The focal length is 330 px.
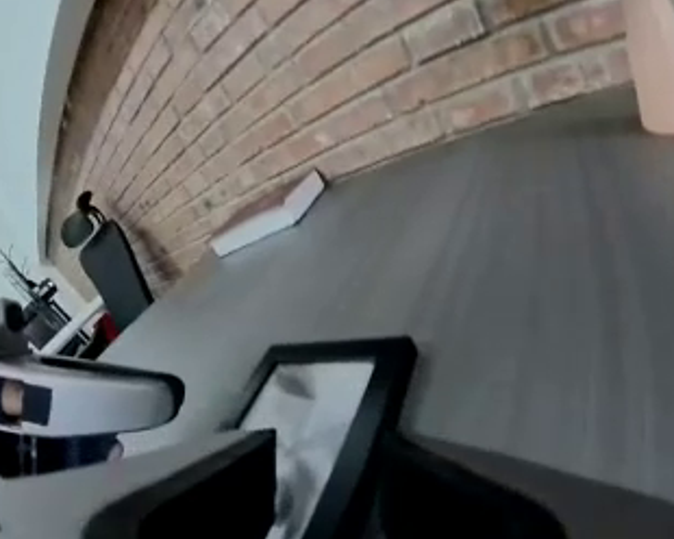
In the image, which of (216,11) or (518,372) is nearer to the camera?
(518,372)

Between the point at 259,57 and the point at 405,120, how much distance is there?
0.957ft

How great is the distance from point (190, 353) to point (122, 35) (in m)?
0.81

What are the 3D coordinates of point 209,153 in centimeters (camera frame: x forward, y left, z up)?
(75.9, 31.4, 28.9)

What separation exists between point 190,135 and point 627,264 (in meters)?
0.87

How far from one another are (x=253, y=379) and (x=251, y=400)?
0.062 ft

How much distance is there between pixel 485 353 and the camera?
0.495 ft

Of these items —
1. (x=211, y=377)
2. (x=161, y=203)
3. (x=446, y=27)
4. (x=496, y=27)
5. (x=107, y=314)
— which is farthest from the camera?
(x=107, y=314)

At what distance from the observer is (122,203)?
3.889ft

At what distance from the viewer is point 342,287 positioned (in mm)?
285

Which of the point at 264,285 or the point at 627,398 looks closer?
the point at 627,398

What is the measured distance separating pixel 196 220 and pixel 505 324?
3.291ft

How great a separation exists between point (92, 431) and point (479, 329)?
207 millimetres

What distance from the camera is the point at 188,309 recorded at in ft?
1.61

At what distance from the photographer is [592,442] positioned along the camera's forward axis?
91 mm

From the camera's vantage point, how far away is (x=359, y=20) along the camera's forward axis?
418 mm

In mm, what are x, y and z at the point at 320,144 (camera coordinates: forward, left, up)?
(598, 31, 236)

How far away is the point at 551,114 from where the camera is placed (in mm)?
353

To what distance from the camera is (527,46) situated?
1.120 feet

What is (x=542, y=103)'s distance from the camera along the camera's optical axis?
0.38 m

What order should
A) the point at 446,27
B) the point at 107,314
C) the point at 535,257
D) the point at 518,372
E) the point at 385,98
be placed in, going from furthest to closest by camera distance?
the point at 107,314
the point at 385,98
the point at 446,27
the point at 535,257
the point at 518,372

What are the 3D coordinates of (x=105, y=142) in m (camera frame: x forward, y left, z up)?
(0.961, 0.799, 0.445)
